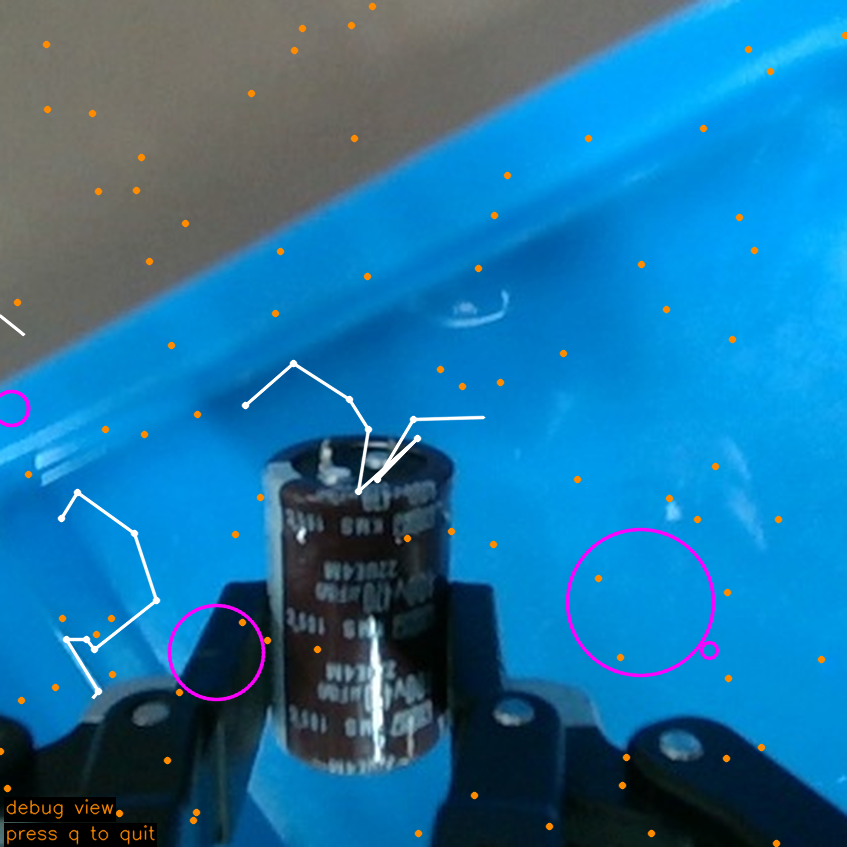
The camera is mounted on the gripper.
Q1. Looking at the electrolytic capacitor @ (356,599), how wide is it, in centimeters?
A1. 2.7cm

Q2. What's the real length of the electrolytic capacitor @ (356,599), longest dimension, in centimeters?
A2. 5.1cm

